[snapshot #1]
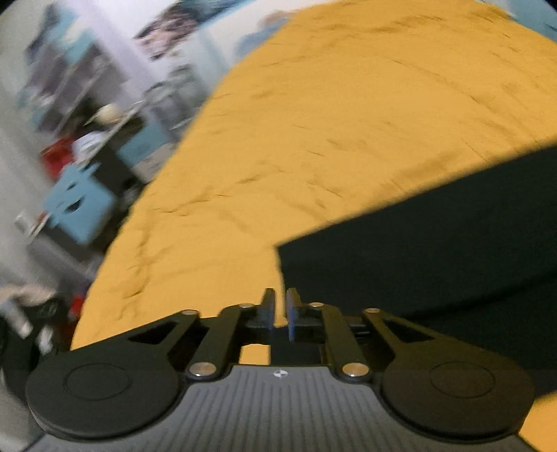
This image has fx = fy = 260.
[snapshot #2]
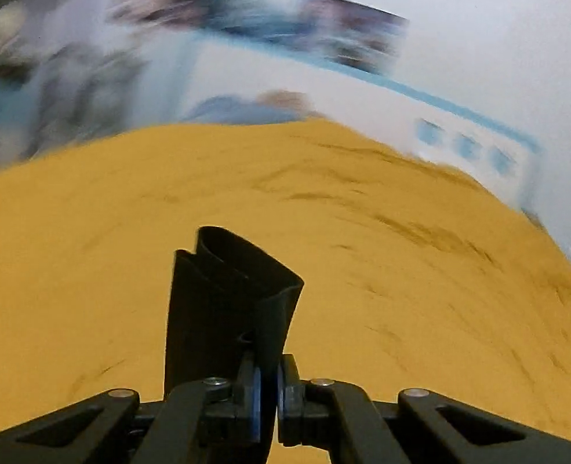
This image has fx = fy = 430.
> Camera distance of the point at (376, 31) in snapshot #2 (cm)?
175.6 centimetres.
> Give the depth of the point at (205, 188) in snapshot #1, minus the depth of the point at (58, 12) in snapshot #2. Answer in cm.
-113.9 centimetres.
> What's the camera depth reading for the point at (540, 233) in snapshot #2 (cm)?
145.3 centimetres.
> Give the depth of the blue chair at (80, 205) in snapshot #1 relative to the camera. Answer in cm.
133.2 centimetres.
